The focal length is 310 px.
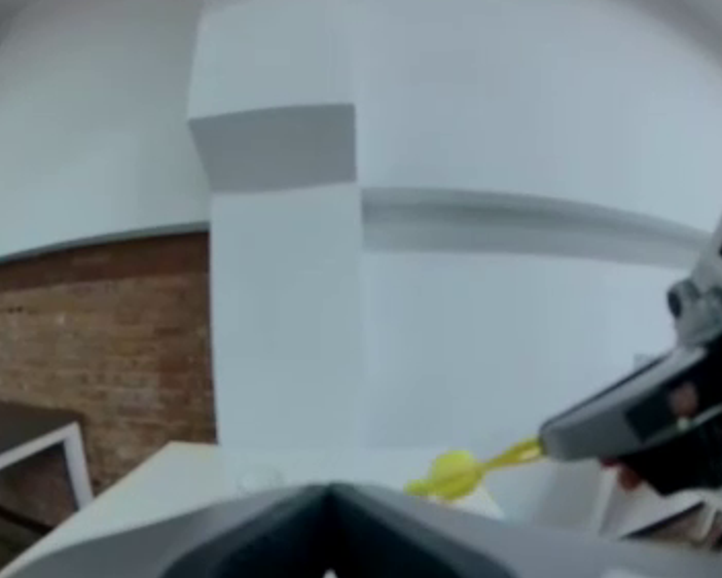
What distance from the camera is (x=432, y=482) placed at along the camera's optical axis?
0.184 metres

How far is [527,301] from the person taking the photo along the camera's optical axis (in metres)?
0.994

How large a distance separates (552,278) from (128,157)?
1.467m

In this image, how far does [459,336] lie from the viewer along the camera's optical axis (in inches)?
38.08

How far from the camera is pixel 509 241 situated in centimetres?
100.8

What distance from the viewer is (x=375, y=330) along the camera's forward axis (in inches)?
37.47

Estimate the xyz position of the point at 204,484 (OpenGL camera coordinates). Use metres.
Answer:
(-0.324, -0.408, -0.521)

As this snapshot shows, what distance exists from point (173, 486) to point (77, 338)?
32.87 inches

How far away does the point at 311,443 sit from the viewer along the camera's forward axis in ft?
2.427

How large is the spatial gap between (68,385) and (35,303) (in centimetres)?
38.6

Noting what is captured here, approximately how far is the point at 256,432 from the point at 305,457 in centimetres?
15.5

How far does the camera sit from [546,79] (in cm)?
91.8

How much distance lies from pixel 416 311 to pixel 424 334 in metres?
0.075

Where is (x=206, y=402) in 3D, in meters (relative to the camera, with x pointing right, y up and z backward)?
(-0.517, -0.376, -0.916)

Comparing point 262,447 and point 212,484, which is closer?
point 212,484

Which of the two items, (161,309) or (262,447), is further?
(161,309)

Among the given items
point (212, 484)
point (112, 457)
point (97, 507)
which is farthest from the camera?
point (112, 457)

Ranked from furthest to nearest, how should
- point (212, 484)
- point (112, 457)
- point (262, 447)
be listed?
point (112, 457), point (262, 447), point (212, 484)

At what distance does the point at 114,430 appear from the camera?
86.9 centimetres

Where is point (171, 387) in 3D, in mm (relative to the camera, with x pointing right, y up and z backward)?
(-648, -330, -908)

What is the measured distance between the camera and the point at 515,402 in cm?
96.2

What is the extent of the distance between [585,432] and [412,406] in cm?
86.1

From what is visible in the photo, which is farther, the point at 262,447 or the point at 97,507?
the point at 262,447
